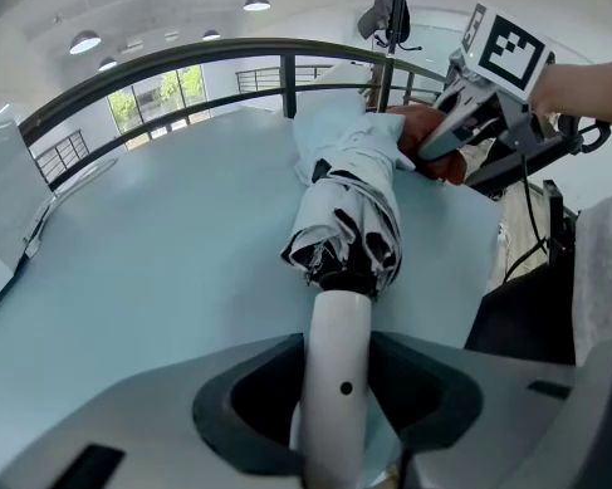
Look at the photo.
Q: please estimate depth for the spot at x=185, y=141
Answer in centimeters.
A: Roughly 39.3cm.
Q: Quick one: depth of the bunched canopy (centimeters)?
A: Roughly 8.7cm.
